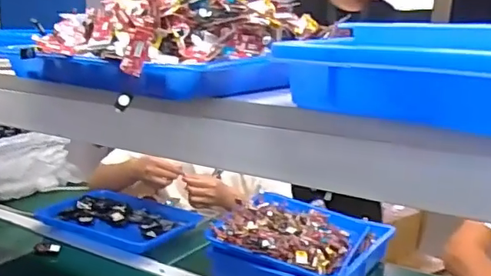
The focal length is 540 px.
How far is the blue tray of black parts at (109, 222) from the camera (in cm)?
121.0
